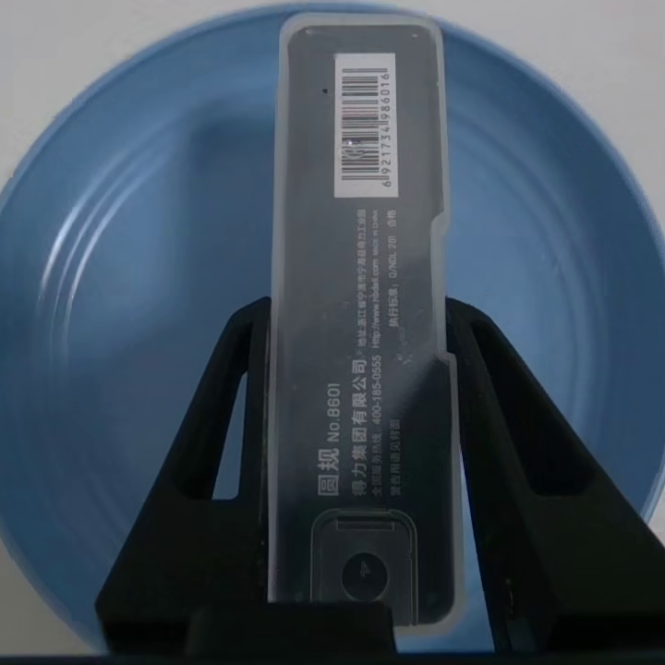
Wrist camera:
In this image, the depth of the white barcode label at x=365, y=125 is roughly 11.6 centimeters.
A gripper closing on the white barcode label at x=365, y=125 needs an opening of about 1.2 centimeters.
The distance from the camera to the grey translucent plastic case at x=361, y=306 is 11.1 centimeters.
